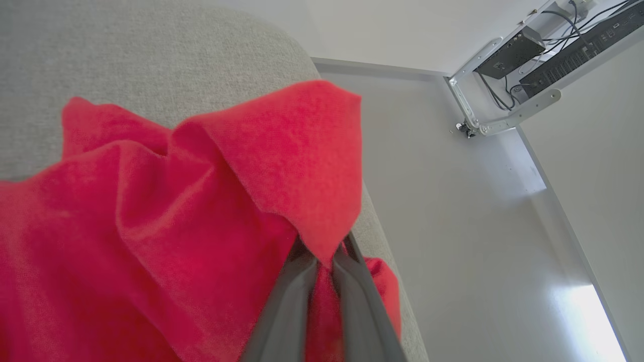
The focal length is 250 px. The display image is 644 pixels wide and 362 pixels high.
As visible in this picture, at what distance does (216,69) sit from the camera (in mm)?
226

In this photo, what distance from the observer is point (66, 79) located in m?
0.168

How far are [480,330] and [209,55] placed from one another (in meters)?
0.692

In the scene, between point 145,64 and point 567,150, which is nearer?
point 145,64

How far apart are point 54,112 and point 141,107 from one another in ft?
0.166

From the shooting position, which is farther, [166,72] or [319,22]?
[319,22]

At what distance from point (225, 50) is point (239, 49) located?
0.63 inches

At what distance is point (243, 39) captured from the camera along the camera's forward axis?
265 millimetres

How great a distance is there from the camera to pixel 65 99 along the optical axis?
0.529 feet

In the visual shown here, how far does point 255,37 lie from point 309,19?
14.21 inches

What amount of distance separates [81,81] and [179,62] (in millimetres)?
73

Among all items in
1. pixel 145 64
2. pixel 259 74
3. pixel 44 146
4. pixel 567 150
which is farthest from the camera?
pixel 567 150

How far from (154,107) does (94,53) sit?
7.0 cm

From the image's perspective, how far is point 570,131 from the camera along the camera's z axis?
0.704 meters

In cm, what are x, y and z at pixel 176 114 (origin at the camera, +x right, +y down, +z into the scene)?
(-10.9, -5.0, 18.8)

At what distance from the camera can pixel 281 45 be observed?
0.959ft

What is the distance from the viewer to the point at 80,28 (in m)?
0.193

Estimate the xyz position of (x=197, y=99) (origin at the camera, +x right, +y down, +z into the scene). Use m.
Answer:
(-0.100, -0.066, 0.201)

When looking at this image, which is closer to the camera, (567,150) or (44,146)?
(44,146)

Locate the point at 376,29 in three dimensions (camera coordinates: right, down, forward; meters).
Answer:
(0.140, -0.376, 0.612)

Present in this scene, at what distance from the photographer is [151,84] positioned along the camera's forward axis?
19.2cm

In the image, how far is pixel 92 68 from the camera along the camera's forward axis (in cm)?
17.9

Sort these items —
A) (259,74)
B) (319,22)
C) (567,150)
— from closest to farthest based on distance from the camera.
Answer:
(259,74) → (319,22) → (567,150)
